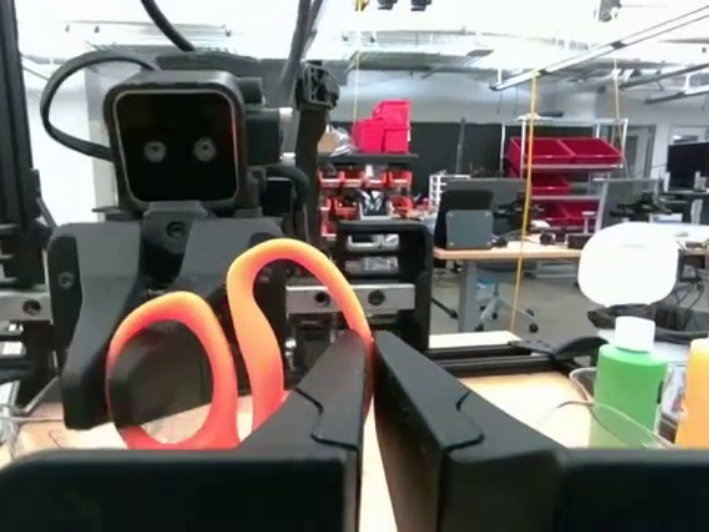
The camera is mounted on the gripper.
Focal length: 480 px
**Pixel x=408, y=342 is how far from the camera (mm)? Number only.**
193

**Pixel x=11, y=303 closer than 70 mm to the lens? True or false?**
false

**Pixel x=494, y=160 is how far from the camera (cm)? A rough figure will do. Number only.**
507

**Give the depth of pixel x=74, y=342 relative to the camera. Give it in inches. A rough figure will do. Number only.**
4

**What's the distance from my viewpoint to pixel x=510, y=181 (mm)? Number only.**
2541

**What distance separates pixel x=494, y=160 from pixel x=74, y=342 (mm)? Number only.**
5310

